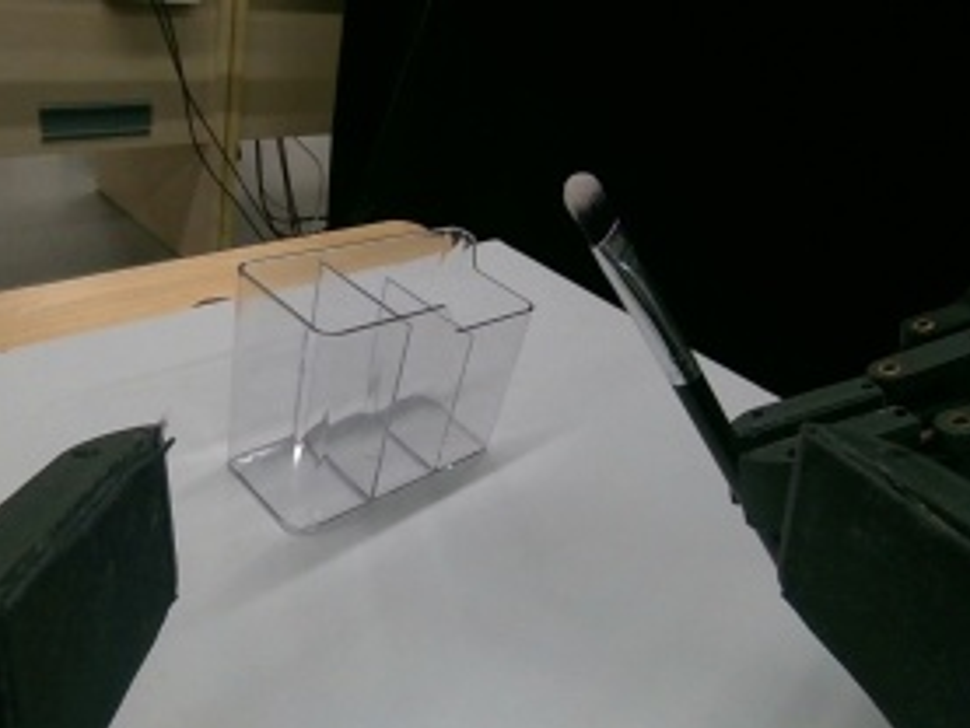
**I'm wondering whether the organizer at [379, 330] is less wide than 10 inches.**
yes

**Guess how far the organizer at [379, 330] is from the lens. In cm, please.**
28.4 centimetres

